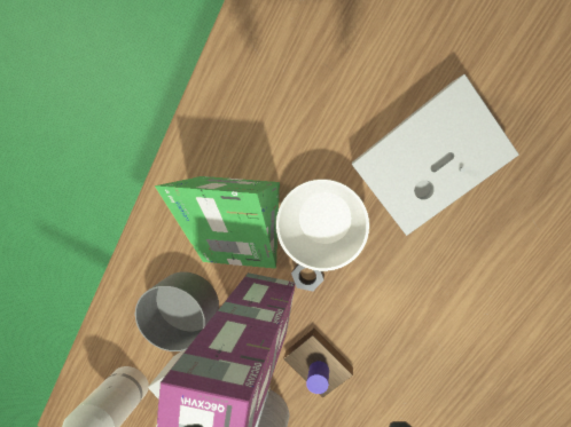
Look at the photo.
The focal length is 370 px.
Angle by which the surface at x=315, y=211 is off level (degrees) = 0
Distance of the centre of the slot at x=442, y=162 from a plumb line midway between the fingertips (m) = 0.134
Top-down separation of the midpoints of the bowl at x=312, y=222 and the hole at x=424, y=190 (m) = 0.104
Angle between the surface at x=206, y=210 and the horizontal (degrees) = 46
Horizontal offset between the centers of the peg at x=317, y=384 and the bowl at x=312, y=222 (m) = 0.182
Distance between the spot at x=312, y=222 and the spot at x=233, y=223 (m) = 0.094
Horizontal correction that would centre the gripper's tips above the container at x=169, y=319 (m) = 0.197
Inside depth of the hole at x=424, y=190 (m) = 0.018
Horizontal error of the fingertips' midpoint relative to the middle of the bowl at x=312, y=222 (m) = 0.025
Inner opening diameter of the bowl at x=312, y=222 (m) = 0.087
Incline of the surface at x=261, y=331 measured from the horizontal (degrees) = 90
